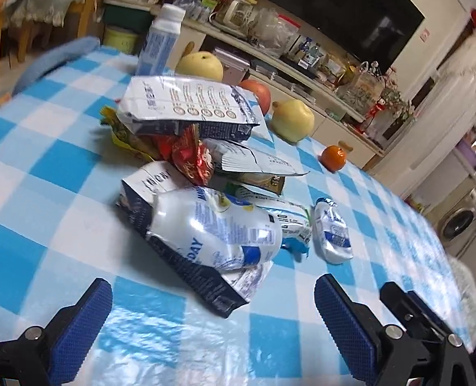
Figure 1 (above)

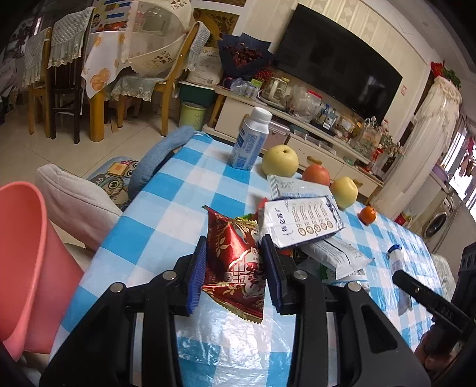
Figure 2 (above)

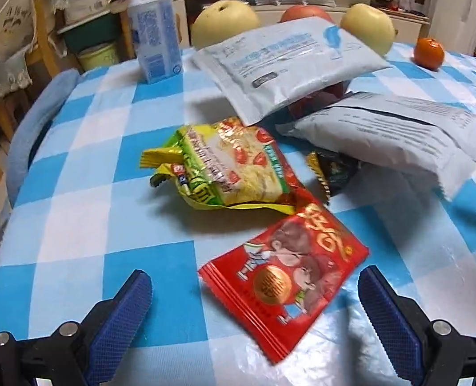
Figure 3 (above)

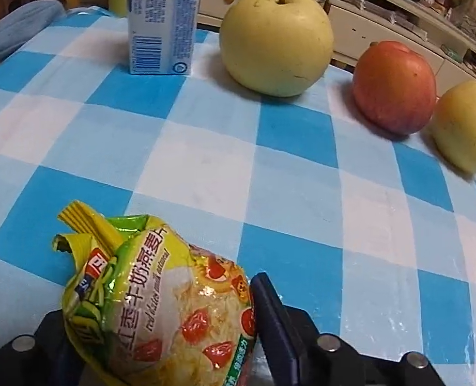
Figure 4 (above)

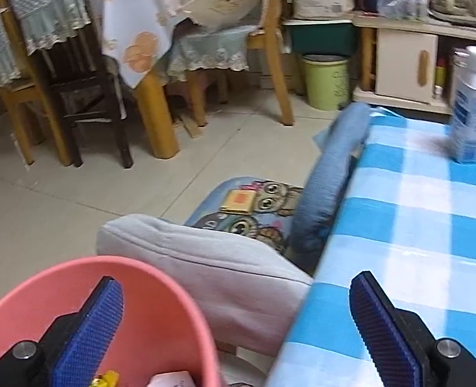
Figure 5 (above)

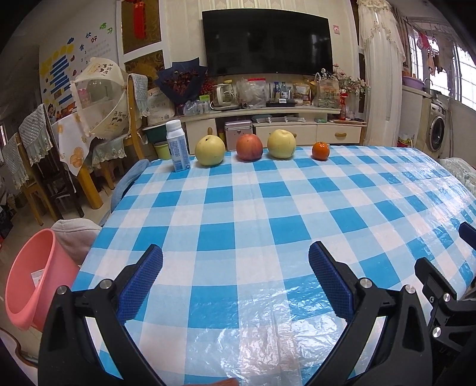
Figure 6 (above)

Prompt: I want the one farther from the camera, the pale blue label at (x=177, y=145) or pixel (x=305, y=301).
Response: The pale blue label at (x=177, y=145)

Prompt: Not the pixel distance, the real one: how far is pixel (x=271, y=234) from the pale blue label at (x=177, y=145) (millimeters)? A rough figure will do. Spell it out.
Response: Three hundred twenty millimetres

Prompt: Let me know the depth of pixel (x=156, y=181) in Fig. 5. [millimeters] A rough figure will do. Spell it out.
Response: One thousand two hundred sixty-eight millimetres

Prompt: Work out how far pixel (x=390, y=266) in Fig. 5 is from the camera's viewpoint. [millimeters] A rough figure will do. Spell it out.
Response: Two hundred fifty-four millimetres

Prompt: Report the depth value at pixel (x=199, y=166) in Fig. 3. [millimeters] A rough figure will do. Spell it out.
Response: One hundred thirty-four millimetres

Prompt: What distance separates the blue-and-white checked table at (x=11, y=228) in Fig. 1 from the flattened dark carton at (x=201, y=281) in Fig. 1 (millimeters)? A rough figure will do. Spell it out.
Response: One hundred fifty-three millimetres

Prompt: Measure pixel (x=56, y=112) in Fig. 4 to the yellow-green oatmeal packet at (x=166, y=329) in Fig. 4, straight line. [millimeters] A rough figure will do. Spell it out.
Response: One hundred fifty-seven millimetres

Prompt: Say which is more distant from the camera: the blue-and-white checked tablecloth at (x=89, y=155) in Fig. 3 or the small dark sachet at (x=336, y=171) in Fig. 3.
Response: The blue-and-white checked tablecloth

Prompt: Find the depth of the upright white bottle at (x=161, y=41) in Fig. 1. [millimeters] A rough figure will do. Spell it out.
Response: Three hundred thirty-one millimetres

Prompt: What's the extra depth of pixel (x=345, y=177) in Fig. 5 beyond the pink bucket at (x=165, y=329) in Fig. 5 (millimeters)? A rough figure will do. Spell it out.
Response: One hundred twenty millimetres

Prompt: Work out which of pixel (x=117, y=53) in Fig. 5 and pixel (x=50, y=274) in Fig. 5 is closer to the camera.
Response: Pixel (x=50, y=274) in Fig. 5

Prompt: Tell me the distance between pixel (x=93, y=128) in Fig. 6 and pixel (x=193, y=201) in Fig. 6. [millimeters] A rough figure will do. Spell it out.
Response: One thousand one hundred sixty millimetres

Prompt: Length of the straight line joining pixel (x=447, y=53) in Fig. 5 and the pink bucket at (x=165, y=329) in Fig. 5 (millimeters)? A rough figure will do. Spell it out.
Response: One thousand three hundred eighty millimetres

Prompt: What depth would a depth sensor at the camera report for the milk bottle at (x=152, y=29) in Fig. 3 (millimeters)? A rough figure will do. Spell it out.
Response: Two hundred thirty-seven millimetres

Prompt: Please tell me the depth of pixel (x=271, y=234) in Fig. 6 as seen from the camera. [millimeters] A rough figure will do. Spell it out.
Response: Two hundred sixty-two millimetres

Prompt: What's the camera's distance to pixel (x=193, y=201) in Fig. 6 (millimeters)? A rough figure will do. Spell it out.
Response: Three hundred fifty-one millimetres

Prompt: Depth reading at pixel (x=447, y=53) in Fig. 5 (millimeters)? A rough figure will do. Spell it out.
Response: One thousand eighty-two millimetres

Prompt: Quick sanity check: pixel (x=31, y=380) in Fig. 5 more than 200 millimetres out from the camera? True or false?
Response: False

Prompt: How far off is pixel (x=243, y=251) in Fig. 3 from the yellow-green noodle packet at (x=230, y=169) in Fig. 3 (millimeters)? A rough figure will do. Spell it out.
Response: Forty-six millimetres

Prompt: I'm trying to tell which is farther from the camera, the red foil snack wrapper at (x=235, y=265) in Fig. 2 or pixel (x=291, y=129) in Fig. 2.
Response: Pixel (x=291, y=129) in Fig. 2

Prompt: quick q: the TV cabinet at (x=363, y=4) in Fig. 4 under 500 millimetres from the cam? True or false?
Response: False

